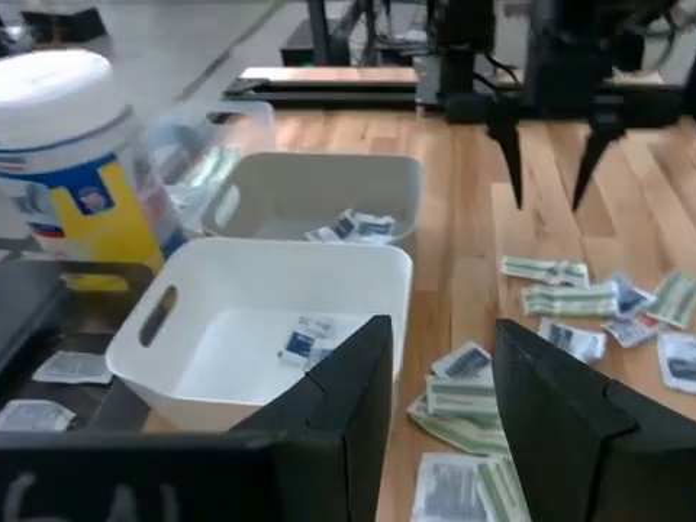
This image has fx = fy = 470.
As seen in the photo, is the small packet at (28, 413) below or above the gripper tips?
The small packet at (28, 413) appears below the gripper tips in the photo.

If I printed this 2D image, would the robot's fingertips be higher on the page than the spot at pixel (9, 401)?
Yes.

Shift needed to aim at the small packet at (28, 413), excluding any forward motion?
The planar move that aligns the end effector with the small packet at (28, 413) is 0.296m to the left and 0.170m down.

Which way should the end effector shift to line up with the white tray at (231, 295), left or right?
With respect to the fingers, the white tray at (231, 295) is located on the left.

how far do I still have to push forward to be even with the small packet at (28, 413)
Looking down the gripper's axis, the fingertips are behind the small packet at (28, 413) by 0.194m.

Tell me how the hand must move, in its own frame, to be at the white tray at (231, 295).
In the end effector's own frame, reaching the white tray at (231, 295) takes a move of 0.168m to the left, 0.113m down and 0.288m forward.

